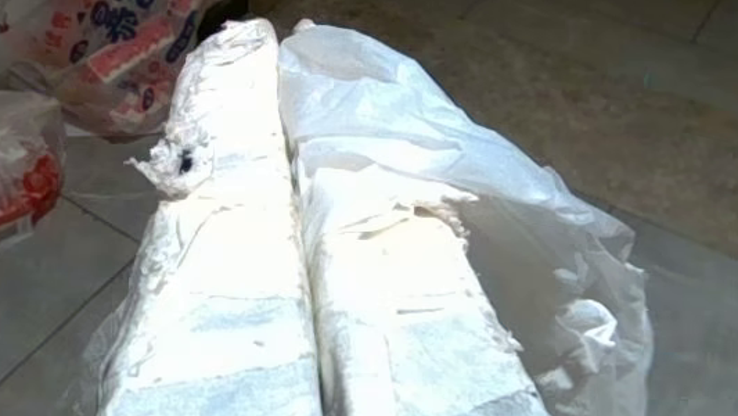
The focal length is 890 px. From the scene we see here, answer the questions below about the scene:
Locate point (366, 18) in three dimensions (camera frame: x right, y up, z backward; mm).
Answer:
(-8, 289, -1371)

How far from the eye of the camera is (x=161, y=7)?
1.064 m

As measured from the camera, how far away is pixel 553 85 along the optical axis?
1258 mm

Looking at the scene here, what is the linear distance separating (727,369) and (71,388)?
0.641 meters

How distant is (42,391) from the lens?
0.872 metres

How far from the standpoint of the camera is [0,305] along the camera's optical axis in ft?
3.073

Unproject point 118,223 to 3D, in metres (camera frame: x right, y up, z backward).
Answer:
(-0.297, -0.020, -1.032)

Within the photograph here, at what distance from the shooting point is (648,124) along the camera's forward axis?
121.3 cm

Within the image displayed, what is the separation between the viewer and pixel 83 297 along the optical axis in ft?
3.128

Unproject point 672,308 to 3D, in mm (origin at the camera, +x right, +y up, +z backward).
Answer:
(305, -100, -1017)

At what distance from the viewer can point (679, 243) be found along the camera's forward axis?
1073mm

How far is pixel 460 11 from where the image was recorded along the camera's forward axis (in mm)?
1374

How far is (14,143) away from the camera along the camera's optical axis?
38.39 inches
